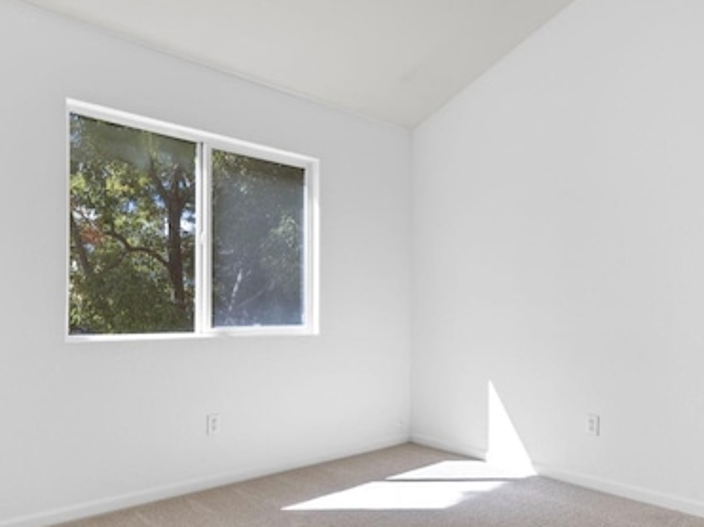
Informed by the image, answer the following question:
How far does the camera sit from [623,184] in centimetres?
355

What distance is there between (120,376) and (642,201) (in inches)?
121

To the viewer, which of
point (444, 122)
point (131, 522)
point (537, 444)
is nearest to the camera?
point (131, 522)

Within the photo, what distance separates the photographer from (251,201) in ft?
13.6

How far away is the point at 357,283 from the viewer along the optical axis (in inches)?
179

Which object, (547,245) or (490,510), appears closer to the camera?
(490,510)

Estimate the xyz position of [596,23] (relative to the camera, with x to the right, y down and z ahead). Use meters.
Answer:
(1.51, -1.47, 3.78)

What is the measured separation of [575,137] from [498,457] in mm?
2224

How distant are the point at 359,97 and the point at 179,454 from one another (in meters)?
2.67

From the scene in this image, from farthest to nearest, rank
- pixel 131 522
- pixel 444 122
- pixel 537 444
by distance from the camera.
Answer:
pixel 444 122
pixel 537 444
pixel 131 522

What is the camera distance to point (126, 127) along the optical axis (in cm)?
356

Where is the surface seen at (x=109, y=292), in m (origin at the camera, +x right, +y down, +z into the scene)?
(-1.32, 0.17, 3.41)

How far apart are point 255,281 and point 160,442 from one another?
119 cm

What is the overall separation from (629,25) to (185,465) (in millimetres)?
3670

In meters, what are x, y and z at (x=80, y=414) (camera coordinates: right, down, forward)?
(-1.39, 0.78, 3.16)

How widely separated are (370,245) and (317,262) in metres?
0.51

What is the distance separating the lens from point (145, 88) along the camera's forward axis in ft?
11.6

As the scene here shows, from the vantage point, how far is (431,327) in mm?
4720

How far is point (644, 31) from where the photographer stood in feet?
11.6

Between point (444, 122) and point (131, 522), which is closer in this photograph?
point (131, 522)

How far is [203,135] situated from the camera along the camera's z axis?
383 cm

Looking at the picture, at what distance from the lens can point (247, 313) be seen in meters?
4.04

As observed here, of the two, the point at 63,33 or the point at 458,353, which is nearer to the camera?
the point at 63,33
